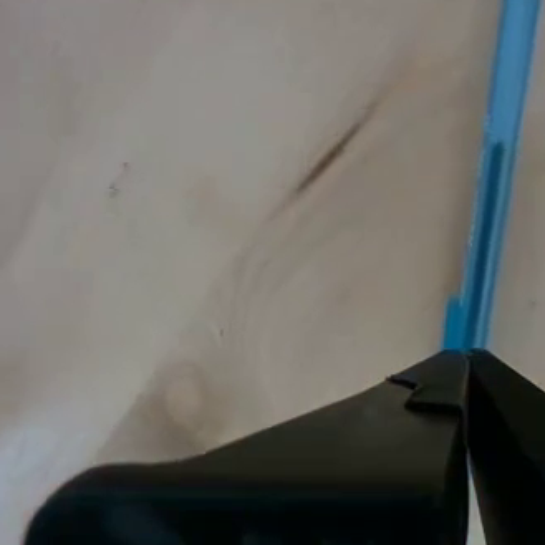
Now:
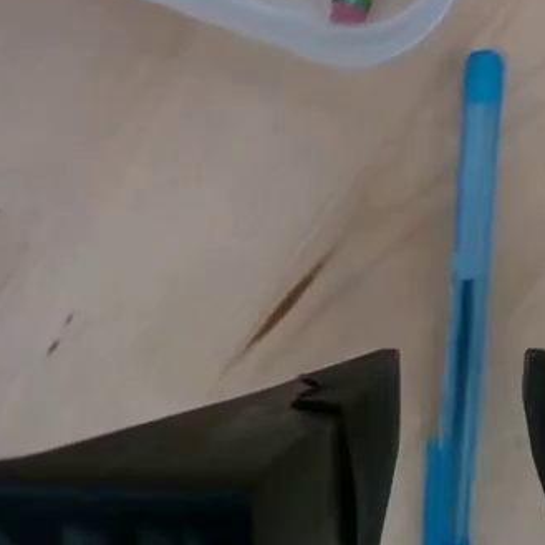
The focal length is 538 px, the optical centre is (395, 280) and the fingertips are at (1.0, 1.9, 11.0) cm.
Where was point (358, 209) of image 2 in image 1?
[401, 66]
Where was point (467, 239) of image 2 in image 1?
[500, 106]
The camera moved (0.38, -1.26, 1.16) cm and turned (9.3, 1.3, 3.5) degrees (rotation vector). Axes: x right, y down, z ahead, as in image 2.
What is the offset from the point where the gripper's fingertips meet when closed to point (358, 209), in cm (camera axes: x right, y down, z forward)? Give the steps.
In image 1: (401, 66)
Lens distortion: small
Corrected for the turn = (401, 66) rotated by (-9.3, -1.3, -3.5) degrees = (379, 162)
Parallax in y = 162 - 209 = -47 px
Pixels from centre = 162 - 280 = -118 px
Depth = (focal length · move down - pixels from centre · move ahead) / parallax = (538 · (-1.26) - (-118) · 1.16) / (-47) = (-677.88 - (-136.88)) / (-47) = -541 / (-47) = 11.5 cm
Right of the camera = (x - centre x) · depth / focal length = (358 - 395) · 11.5 / 538 = -0.8 cm
Down from the camera = (y - centre y) · depth / focal length = (209 - 280) · 11.5 / 538 = -1.5 cm
Offset = (right, down, depth) - fingertips = (-0.8, -1.5, 11.5) - (1.0, 1.9, 11.0) = (-1.8, -3.4, 0.5) cm
If I closed now, would that point be between the fingertips? no
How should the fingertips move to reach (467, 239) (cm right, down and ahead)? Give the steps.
In image 1: (500, 106)
Lens distortion: small
Corrected for the turn = (500, 106) rotated by (-9.3, -1.3, -3.5) degrees = (476, 193)
Parallax in y = 193 - 239 = -46 px
Pixels from centre = 193 - 280 = -87 px
Depth = (focal length · move down - pixels from centre · move ahead) / parallax = (538 · (-1.26) - (-87) · 1.16) / (-46) = (-677.88 - (-100.92)) / (-46) = -576.96 / (-46) = 12.5 cm
Right of the camera = (x - centre x) · depth / focal length = (467 - 395) · 12.5 / 538 = 1.7 cm
Down from the camera = (y - centre y) · depth / focal length = (239 - 280) · 12.5 / 538 = -1.0 cm
Offset = (right, down, depth) - fingertips = (1.7, -1.0, 12.5) - (1.0, 1.9, 11.0) = (0.7, -2.9, 1.5) cm
If I closed now, would that point be between the fingertips? no
